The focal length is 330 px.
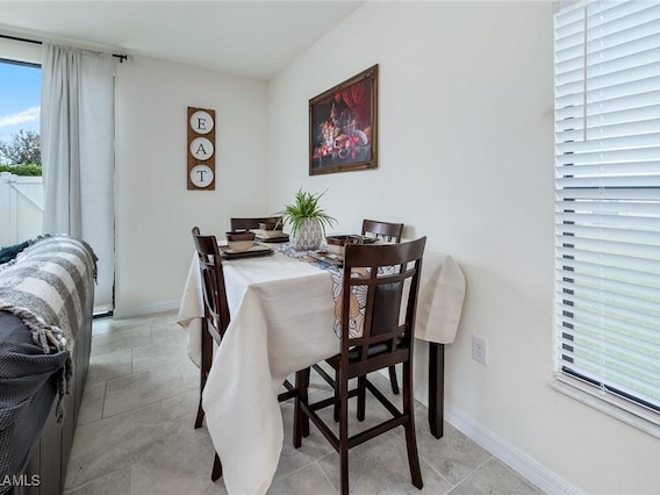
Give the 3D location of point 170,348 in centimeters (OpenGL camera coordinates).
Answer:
(-127, -80, -266)

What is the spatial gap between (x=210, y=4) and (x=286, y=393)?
8.63 feet

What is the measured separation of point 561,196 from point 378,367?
99cm

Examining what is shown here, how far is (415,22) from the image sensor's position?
76.3 inches

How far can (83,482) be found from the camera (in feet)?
4.55

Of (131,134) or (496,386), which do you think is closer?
(496,386)

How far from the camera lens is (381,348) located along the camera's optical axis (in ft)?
4.51

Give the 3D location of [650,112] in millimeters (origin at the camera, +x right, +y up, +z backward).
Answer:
(1050, 444, -1086)

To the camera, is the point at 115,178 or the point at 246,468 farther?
the point at 115,178

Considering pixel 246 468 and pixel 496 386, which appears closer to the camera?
pixel 246 468

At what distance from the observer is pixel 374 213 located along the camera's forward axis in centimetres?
233

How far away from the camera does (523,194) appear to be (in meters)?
1.43

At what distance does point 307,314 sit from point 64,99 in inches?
125

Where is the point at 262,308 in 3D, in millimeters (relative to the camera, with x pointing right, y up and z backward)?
(-246, -222, -1216)

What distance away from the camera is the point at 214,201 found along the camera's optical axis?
3.73 m

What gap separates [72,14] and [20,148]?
1.25 metres

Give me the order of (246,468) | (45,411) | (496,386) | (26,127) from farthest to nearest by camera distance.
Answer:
(26,127) > (496,386) > (246,468) > (45,411)

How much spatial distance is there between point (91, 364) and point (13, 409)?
2076 mm

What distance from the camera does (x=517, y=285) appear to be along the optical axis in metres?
1.47

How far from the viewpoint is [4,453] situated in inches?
25.6

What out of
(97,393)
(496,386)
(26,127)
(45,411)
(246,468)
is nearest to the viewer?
(45,411)

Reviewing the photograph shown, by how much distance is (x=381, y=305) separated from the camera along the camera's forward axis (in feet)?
4.21

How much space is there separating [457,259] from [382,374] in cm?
100
